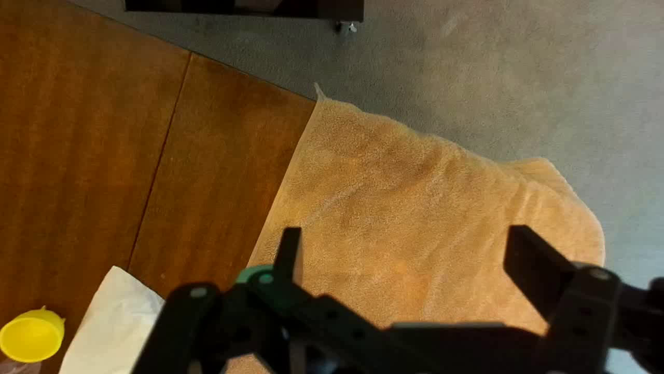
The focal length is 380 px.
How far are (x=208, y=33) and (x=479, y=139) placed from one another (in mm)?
959

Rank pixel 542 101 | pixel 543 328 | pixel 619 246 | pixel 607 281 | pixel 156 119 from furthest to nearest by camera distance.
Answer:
pixel 619 246 > pixel 542 101 > pixel 543 328 > pixel 156 119 > pixel 607 281

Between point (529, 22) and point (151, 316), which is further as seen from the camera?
point (529, 22)

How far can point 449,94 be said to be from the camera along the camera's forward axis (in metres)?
1.288

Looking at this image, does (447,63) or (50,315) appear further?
(447,63)

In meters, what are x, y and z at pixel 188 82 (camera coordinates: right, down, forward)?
(-0.162, -0.119, 0.422)

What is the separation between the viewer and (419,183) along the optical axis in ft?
1.724

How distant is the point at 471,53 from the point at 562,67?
1.203 feet

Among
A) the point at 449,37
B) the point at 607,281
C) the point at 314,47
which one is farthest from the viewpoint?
the point at 449,37

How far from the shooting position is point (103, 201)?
0.436 metres

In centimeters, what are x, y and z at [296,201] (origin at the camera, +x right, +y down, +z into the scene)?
(-4.9, 1.6, 49.3)

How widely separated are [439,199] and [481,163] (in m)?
0.080

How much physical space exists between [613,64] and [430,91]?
72.9 cm

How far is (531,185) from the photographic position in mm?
577

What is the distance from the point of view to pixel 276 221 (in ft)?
1.621

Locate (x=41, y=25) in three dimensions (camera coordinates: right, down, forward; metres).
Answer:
(-0.289, -0.162, 0.376)

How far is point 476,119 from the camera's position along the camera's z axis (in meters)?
1.339

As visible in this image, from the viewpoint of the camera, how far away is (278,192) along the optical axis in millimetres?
484

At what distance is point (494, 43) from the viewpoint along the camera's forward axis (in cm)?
127.1

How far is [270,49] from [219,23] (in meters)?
0.156

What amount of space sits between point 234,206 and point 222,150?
0.072 metres

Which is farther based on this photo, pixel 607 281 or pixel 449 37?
pixel 449 37

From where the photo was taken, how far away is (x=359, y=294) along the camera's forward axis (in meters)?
0.556
